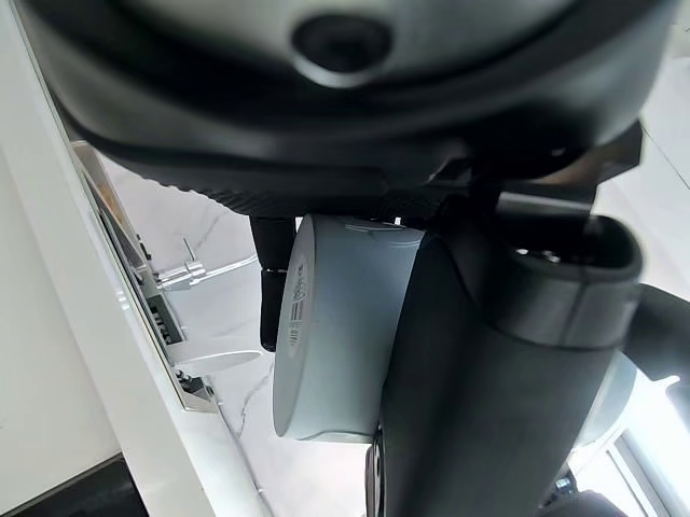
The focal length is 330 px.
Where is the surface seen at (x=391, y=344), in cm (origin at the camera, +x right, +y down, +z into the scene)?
(0.9, 1.9, 8.8)

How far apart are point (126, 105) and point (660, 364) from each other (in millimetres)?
172

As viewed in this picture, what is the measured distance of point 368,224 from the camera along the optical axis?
0.306 feet

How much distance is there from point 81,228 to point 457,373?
1.263 ft

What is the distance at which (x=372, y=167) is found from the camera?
0.060 meters

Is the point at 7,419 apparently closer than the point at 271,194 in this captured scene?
No

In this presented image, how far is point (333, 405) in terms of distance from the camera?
8.9cm

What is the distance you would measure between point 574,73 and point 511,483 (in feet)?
0.247

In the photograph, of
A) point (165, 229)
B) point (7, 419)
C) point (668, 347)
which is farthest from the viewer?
point (165, 229)

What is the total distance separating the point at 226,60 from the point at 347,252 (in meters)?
0.051

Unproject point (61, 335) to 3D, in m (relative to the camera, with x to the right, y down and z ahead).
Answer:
(-0.268, 0.057, 0.294)

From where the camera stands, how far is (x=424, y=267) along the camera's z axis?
7.2 centimetres

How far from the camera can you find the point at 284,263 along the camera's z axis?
0.439 feet

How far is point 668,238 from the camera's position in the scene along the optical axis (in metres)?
0.870

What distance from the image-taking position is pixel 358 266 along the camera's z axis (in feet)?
0.286

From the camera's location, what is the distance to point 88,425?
0.290 metres

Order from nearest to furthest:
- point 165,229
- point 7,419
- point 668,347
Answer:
point 668,347
point 7,419
point 165,229

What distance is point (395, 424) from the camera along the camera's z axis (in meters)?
0.084

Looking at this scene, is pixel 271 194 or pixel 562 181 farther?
pixel 271 194

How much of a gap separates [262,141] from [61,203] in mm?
379

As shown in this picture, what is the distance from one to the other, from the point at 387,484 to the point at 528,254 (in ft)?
0.228

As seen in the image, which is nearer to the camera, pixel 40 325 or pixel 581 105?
pixel 581 105

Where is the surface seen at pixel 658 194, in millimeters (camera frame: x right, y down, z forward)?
(809, -212, 885)
